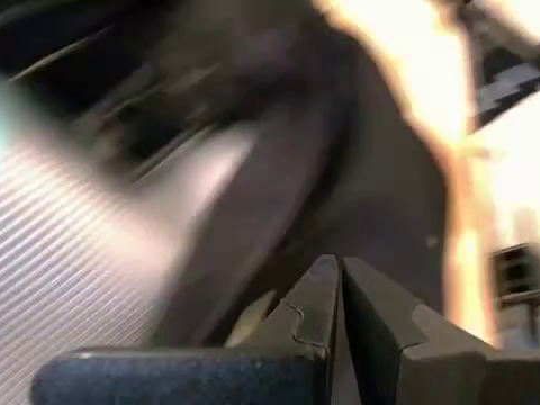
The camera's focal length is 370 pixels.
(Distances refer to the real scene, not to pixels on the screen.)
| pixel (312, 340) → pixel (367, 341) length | 0.9 in |
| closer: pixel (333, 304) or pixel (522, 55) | Pixel (333, 304) |
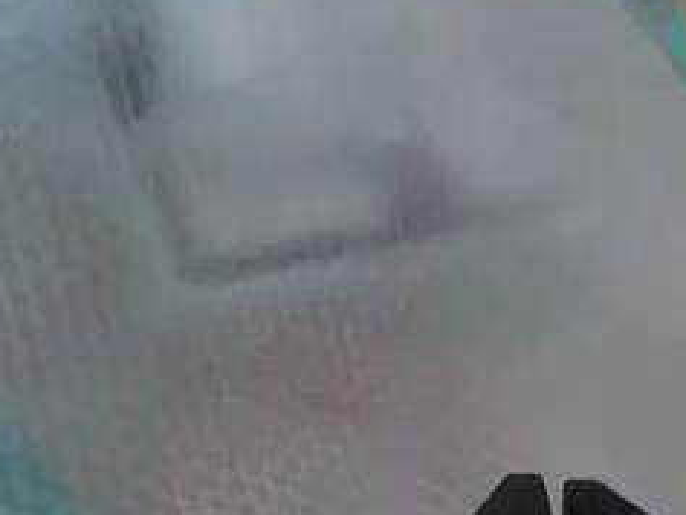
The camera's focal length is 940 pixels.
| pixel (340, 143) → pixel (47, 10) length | 2.4 in |
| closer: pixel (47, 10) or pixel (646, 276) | Pixel (47, 10) |
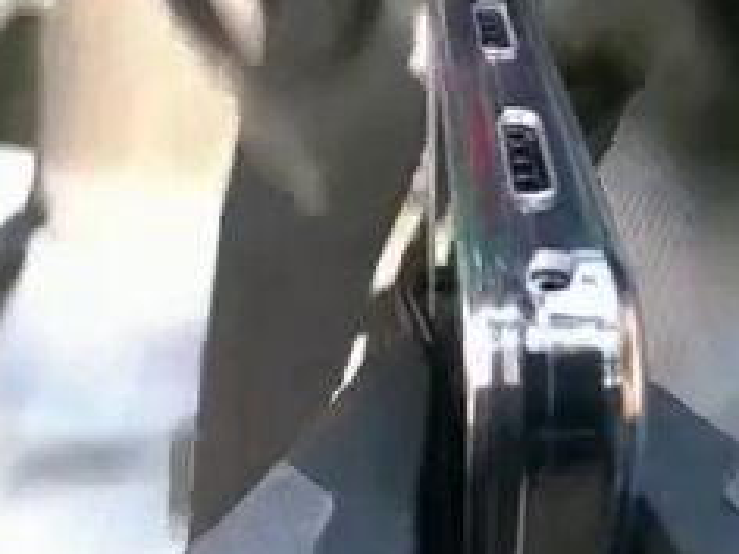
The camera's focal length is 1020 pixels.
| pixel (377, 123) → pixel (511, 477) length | 5.9 in |
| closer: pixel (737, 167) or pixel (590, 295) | Pixel (590, 295) |
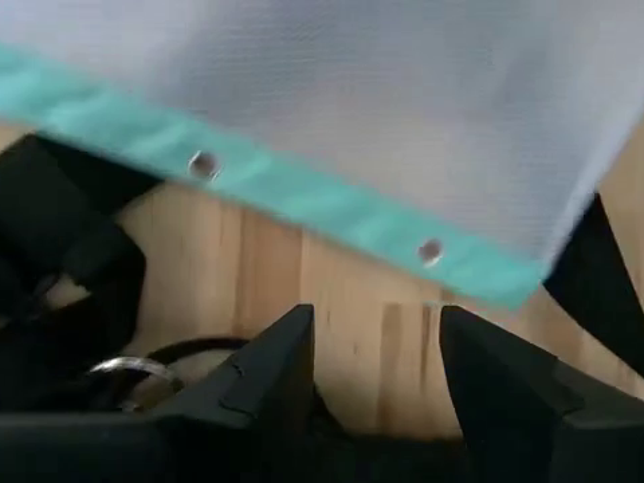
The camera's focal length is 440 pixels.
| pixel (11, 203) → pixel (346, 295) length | 5.8 in |
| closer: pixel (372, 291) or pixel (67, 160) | Pixel (67, 160) |
